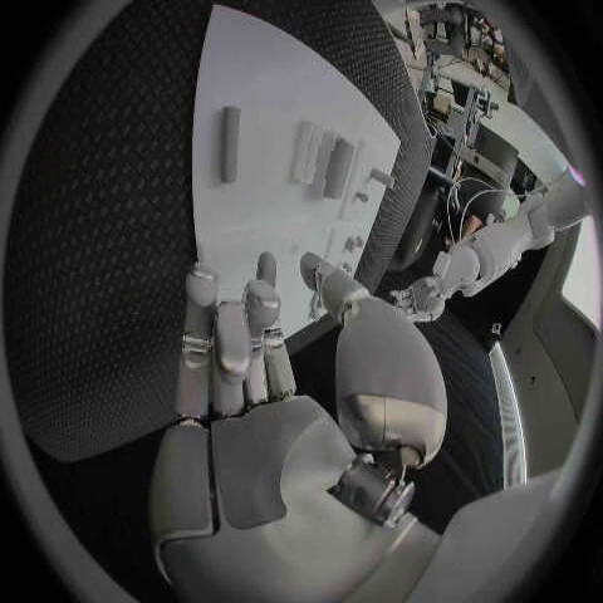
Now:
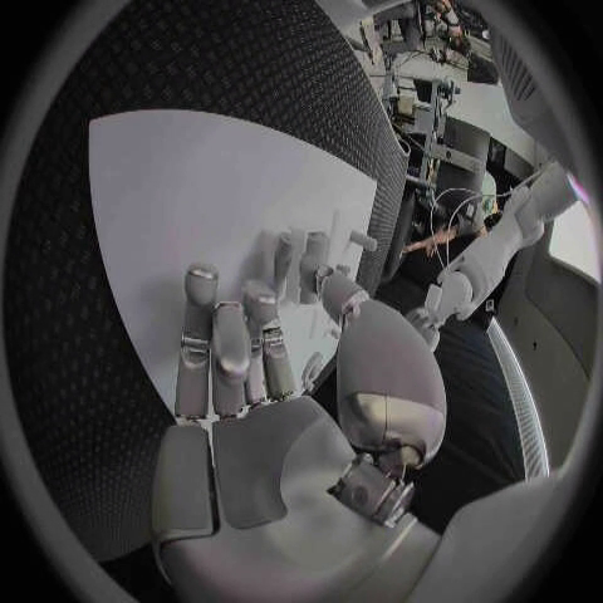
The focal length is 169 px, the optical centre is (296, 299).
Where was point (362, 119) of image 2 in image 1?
[392, 85]
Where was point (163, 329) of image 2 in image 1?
[223, 153]
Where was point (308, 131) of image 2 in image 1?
[348, 73]
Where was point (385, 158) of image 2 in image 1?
[410, 129]
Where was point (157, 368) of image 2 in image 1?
[205, 186]
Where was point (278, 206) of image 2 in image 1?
[320, 112]
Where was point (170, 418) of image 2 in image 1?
[193, 257]
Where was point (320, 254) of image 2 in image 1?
[348, 155]
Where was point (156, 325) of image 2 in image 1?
[219, 147]
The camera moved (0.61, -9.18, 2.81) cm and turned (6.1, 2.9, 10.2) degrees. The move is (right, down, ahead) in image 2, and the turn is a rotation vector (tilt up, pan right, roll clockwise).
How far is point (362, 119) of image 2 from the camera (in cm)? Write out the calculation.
Same point in image 1: (392, 85)
Lens distortion: too large to triangulate
Depth by eye ≈ 18.2 cm
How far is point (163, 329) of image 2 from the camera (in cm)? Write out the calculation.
Same point in image 1: (223, 153)
Lens distortion: too large to triangulate
Depth by eye ≈ 9.5 cm
